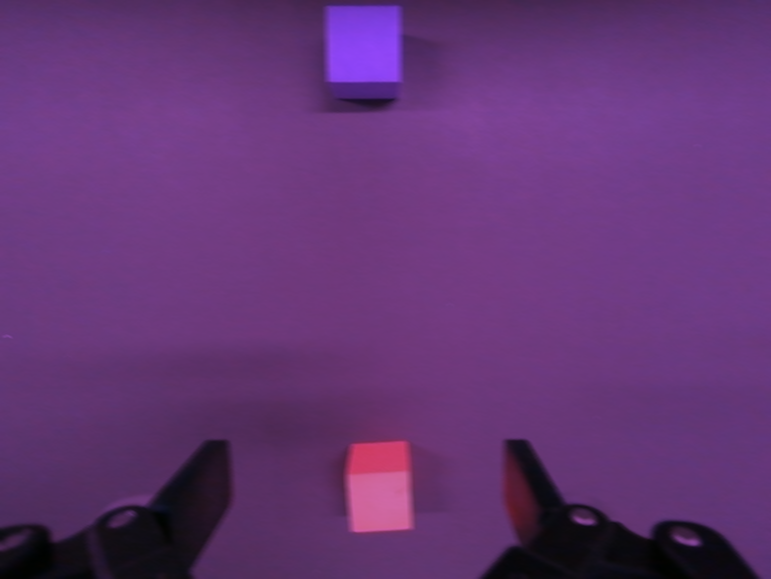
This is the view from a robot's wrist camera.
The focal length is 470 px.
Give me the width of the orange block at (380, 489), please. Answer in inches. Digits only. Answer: 2.4
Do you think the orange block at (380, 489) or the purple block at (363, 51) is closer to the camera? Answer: purple block
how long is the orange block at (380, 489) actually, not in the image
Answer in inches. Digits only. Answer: 3.4
